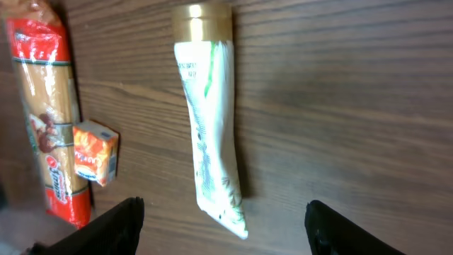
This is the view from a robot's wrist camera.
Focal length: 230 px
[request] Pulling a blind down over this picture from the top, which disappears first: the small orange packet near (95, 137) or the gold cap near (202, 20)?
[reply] The gold cap
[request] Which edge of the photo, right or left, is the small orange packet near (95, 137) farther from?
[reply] Right
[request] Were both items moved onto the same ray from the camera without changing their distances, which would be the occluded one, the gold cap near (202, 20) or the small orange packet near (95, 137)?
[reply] The small orange packet
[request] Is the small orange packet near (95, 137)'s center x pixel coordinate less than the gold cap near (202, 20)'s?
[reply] Yes
